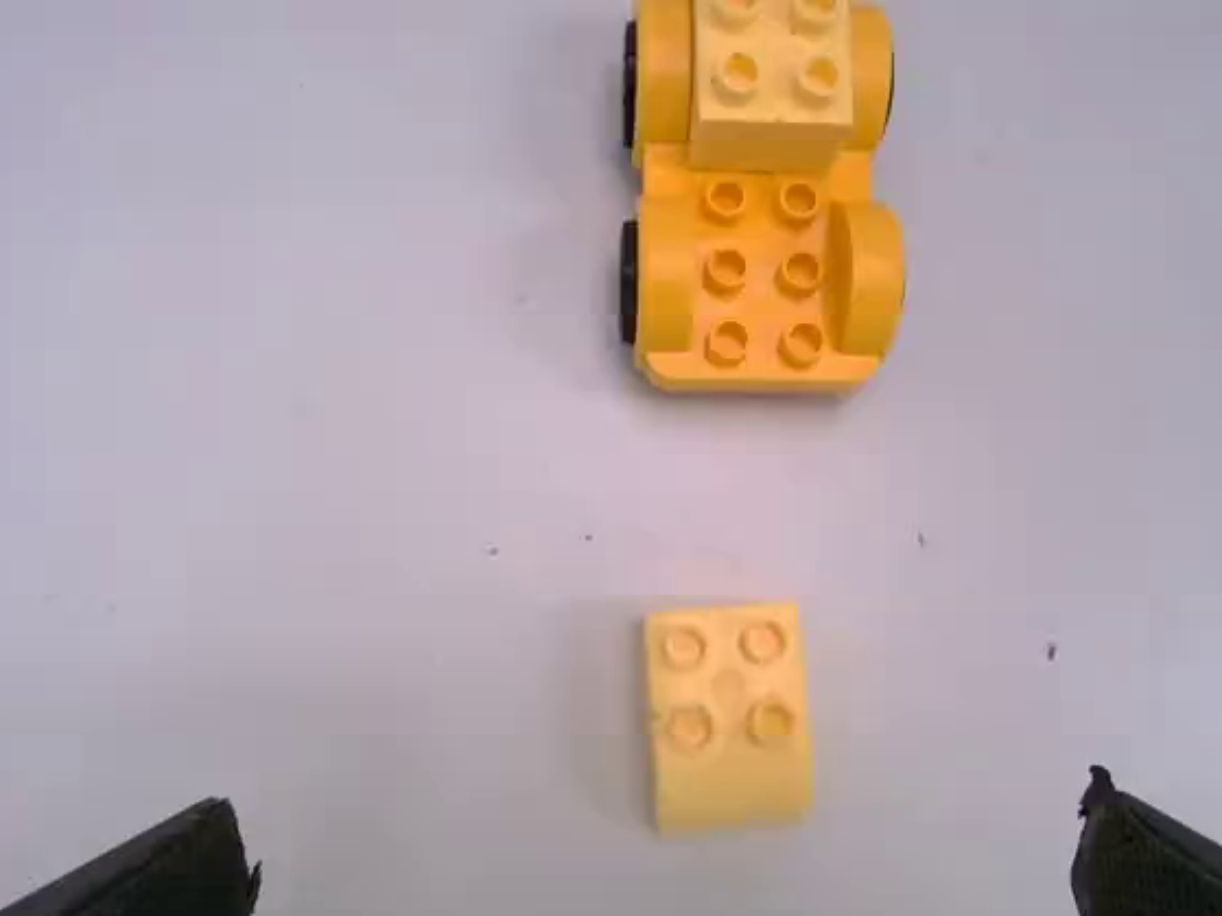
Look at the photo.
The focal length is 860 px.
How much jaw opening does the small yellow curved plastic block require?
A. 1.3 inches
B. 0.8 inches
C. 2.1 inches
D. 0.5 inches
A

